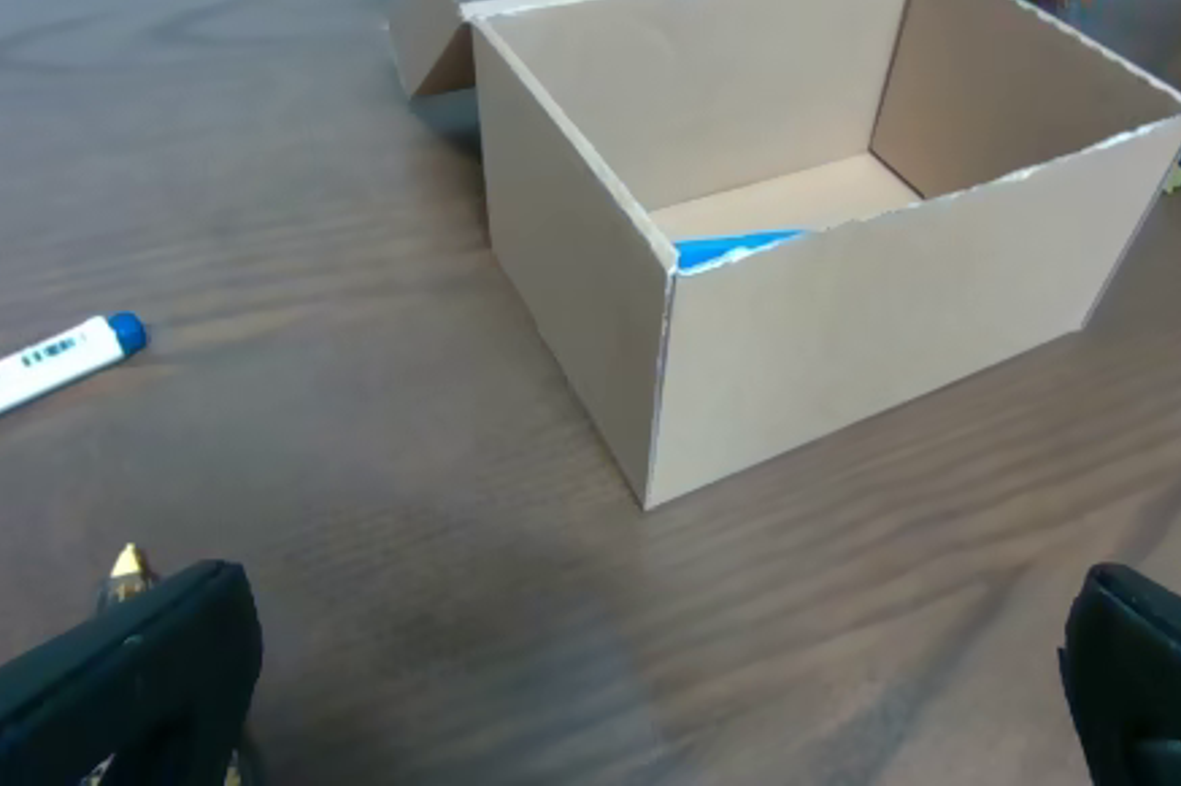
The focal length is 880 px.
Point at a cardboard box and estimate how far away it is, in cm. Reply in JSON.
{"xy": [825, 95], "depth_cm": 38.4}
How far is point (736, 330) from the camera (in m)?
0.234
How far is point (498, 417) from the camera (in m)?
0.290
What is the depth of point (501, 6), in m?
0.302
